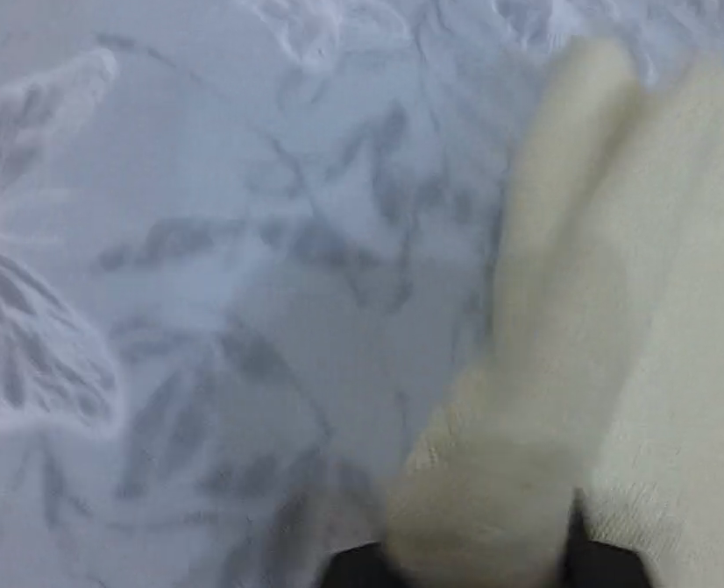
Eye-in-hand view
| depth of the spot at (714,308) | 7.1 in. |
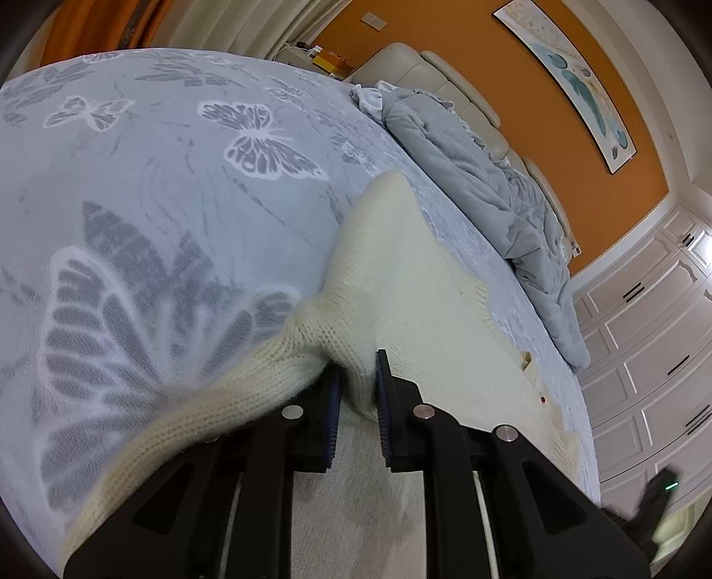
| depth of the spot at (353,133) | 15.6 in. |
